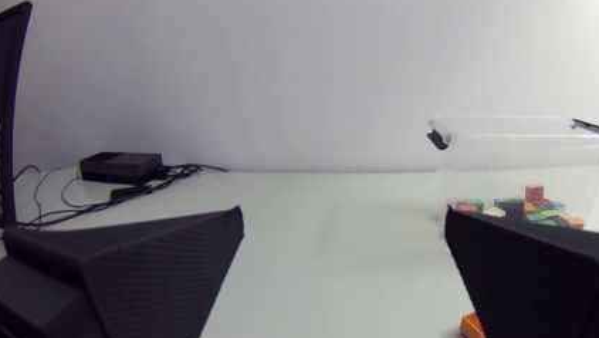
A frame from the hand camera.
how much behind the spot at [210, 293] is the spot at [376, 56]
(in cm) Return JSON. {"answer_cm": 62.9}
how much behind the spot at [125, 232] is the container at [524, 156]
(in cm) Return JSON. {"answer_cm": 26.4}
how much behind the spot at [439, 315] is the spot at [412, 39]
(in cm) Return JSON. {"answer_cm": 39.0}
